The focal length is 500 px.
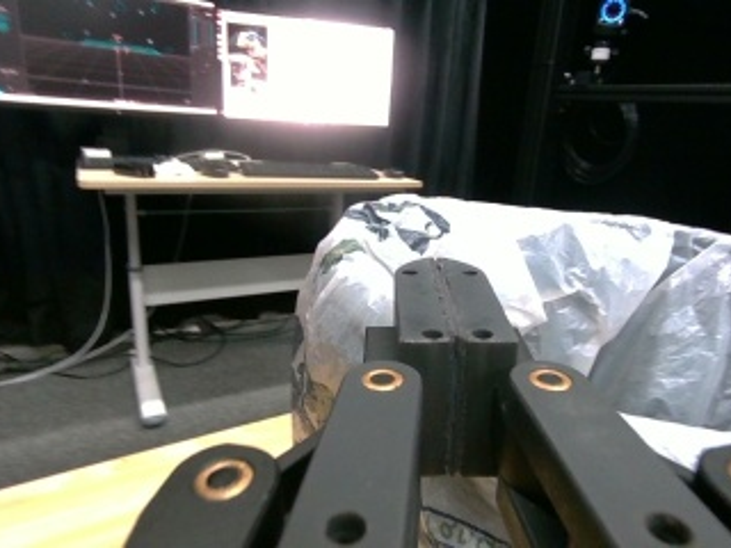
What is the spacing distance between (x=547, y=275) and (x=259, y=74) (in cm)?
162.4

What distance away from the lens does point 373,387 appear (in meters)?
0.072

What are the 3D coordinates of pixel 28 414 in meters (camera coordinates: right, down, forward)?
(-1.002, 0.419, 1.503)

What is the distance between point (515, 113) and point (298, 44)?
30.55 inches

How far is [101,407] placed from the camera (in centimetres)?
155.4

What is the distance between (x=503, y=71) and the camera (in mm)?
1319

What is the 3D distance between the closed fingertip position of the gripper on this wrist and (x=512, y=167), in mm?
1408

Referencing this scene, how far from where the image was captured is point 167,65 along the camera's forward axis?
155.3cm

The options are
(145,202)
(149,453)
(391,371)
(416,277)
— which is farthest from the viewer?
(145,202)

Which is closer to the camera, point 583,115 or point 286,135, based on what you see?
point 583,115

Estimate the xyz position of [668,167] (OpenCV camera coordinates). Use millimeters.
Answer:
(738, -259, 1170)

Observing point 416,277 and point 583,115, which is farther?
point 583,115

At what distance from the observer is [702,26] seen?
1.071m

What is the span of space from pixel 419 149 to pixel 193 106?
1.029 metres

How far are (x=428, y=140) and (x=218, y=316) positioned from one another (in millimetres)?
1231

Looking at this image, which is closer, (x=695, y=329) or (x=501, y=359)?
(x=501, y=359)

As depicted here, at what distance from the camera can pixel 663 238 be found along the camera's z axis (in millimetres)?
270

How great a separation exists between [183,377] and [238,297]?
0.494 metres

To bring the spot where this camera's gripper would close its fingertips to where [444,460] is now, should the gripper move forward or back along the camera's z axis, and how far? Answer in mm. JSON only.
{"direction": "back", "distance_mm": 28}

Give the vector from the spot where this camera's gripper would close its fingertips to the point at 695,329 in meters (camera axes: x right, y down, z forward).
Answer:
(0.157, 0.022, 0.138)

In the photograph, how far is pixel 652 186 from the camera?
121.2cm

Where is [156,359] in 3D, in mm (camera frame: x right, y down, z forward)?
(-767, 316, 1849)

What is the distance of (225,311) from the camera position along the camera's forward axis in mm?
2150

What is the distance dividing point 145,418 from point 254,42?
123.1 centimetres

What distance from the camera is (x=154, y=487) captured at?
0.433 m

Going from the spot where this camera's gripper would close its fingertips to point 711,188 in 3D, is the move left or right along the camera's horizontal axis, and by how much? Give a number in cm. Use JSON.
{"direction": "right", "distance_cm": 76.3}

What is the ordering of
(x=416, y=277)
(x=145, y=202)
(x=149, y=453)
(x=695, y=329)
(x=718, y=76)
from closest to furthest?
(x=416, y=277), (x=695, y=329), (x=149, y=453), (x=718, y=76), (x=145, y=202)
